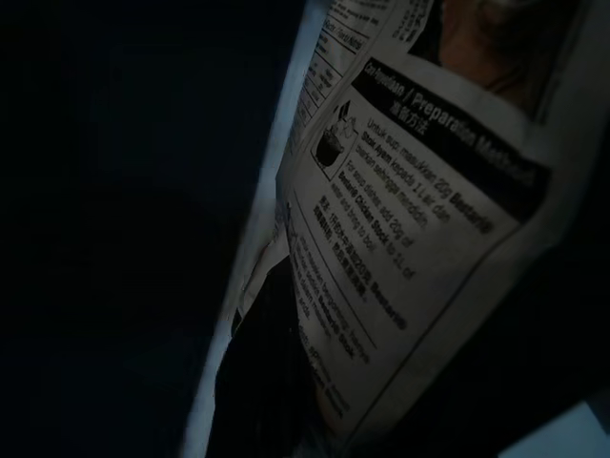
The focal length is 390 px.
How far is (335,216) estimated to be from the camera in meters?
0.073

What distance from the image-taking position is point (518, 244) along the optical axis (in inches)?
2.47

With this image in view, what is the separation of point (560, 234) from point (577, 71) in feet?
0.083

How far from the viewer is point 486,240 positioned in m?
0.067

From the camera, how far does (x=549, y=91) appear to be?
63 mm

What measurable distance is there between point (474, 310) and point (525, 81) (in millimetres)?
40

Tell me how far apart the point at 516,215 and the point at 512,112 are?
0.019 metres

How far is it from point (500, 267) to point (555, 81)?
3.1 centimetres

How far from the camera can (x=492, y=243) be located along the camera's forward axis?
0.216 feet

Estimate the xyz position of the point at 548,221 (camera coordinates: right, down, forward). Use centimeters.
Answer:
(3.7, -0.1, 6.0)

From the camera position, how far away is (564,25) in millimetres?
62

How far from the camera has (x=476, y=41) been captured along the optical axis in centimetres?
7.5

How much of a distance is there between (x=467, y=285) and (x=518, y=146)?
0.025 meters

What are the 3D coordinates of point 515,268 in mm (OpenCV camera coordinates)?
(33, 7, 63)

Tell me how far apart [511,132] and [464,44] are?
2.3cm

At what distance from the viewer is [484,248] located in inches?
2.62

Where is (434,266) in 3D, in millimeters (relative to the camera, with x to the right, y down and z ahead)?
(23, 7, 72)

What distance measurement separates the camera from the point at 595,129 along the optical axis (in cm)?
5.7
